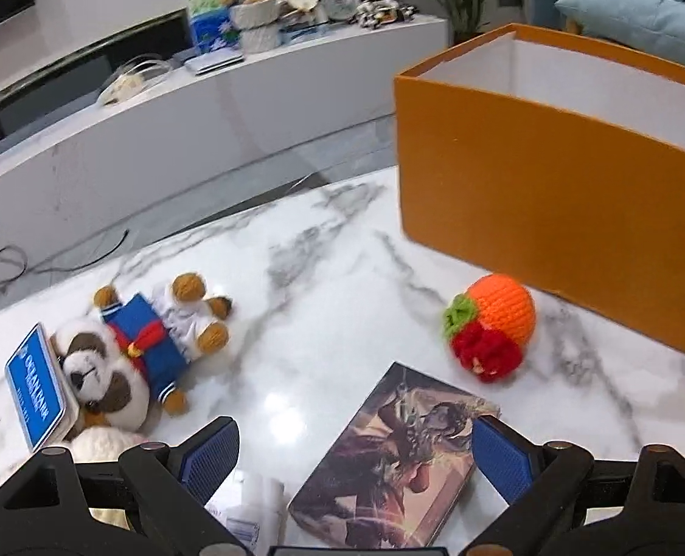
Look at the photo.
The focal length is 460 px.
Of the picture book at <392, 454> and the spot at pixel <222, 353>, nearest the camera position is the picture book at <392, 454>.
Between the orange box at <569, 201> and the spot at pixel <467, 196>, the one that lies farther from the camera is the spot at pixel <467, 196>.
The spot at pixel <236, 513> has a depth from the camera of 15.9 cm.
